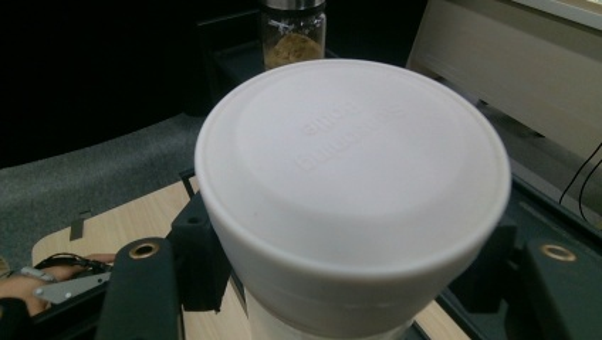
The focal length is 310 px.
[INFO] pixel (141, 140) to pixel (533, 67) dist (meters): 1.94
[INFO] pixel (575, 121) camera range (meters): 1.34
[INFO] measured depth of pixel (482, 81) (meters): 1.60
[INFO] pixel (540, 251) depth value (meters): 0.06
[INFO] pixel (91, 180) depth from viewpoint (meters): 1.43
